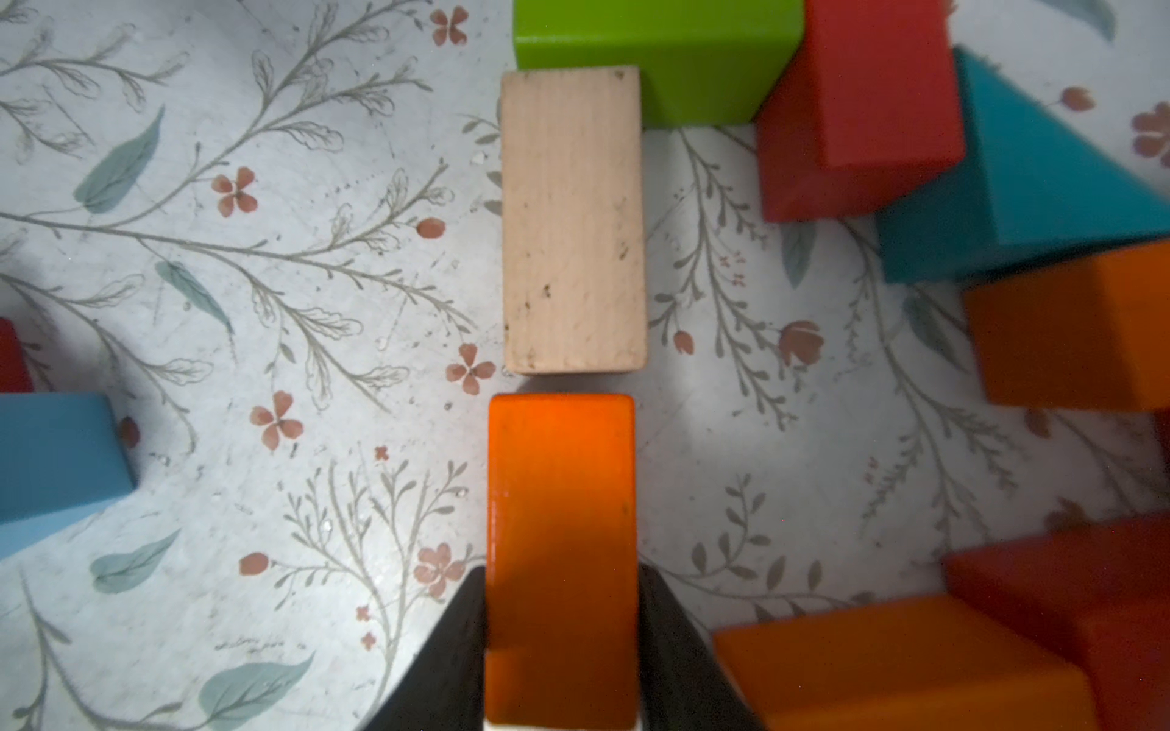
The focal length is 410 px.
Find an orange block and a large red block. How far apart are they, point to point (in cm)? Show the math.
Orange block: pixel (562, 526), depth ≈ 8.1 cm
Large red block: pixel (859, 123), depth ≈ 8.4 cm
Gap in the image plane ≈ 9.7 cm
Depth gap = 8.4 − 8.1 = 0.3 cm
Distance = √(gap in the image plane² + depth gap²) = √(9.7² + 0.3²) = 9.7 cm
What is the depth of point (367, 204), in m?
0.114
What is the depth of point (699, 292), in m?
0.109
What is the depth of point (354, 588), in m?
0.107
